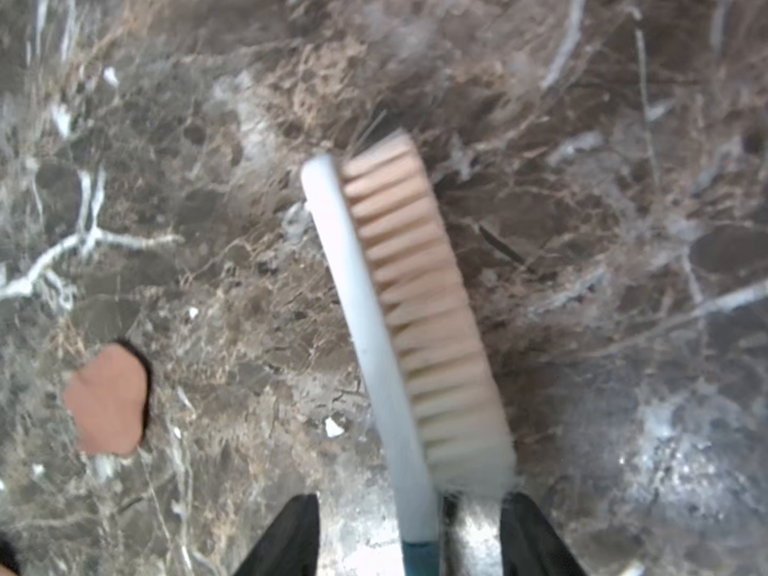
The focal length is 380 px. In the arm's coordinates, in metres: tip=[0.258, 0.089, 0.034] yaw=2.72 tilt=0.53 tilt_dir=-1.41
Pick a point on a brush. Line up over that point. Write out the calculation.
Brush: at (415, 396)
Going straight down, the gripper lands at: (424, 476)
Offset right in the picture ≈ -0.002 m
Offset up in the picture ≈ 0.022 m
Picture right, in the arm's axes = (cos(yaw), sin(yaw)) = (cos(2.72), sin(2.72)) = (-0.912, 0.409)
Picture up, in the arm's axes = (-sin(yaw), cos(yaw)) = (-0.409, -0.912)
Move = offset right * picture right + offset up * picture up = -0.002 * (-0.912, 0.409) + 0.022 * (-0.409, -0.912) = (-0.007, -0.021) m
Target = tip + move = (0.258, 0.089) + (-0.007, -0.021) = (0.251, 0.068) m
Distance to move = sqrt((-0.007)^2 + (-0.021)^2) = 0.022 m
Already lined up (within 0.02 m)? 0.022 >= 0.02, so no
